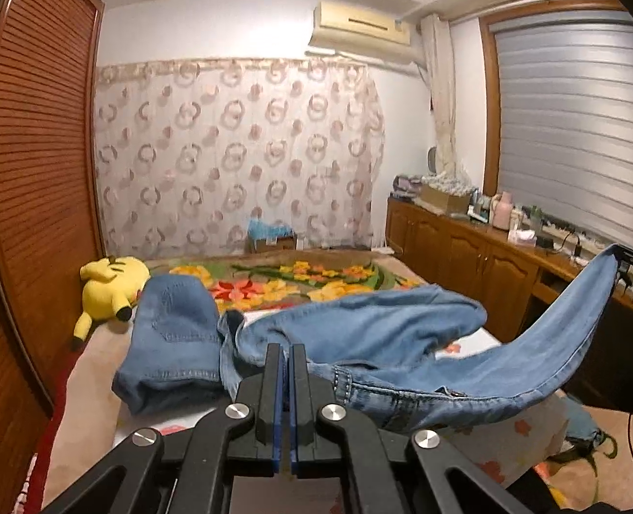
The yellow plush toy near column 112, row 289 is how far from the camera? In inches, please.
~32.4 in
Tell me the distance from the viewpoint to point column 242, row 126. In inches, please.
~75.8 in
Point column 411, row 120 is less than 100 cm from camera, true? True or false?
False
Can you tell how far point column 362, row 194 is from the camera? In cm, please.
~230.3 cm
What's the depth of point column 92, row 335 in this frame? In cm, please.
~75.9 cm
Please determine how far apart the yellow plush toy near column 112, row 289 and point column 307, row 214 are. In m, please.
~1.615 m
